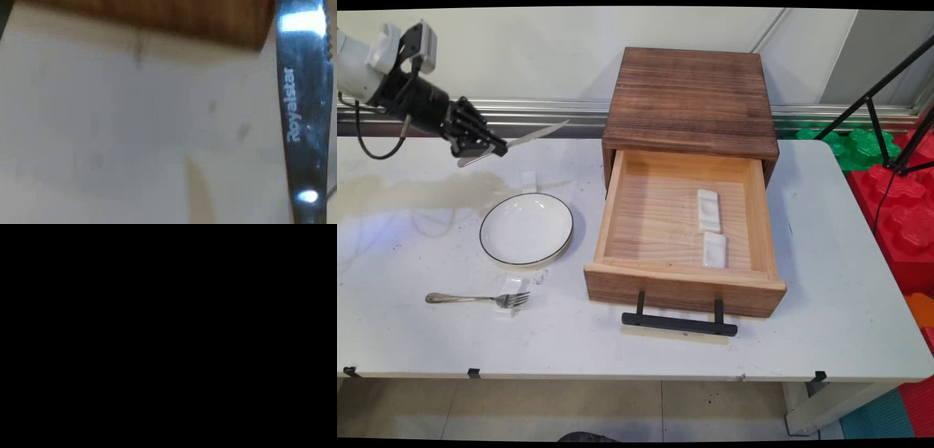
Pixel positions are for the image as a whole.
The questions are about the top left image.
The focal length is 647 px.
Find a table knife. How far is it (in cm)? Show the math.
Location: (302, 100)
Opposite edges: (280, 105), (331, 102)
Apparent size = √((331 - 280)² + (105 - 102)²) = 51 px
True size ≈ 1.3 cm
Distance from the camera = focal length × true size / apparent size = 647 × 1.3 / 51 = 16.5 cm
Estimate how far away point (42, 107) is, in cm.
43.7
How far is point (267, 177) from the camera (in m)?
0.396
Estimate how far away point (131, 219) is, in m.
0.398
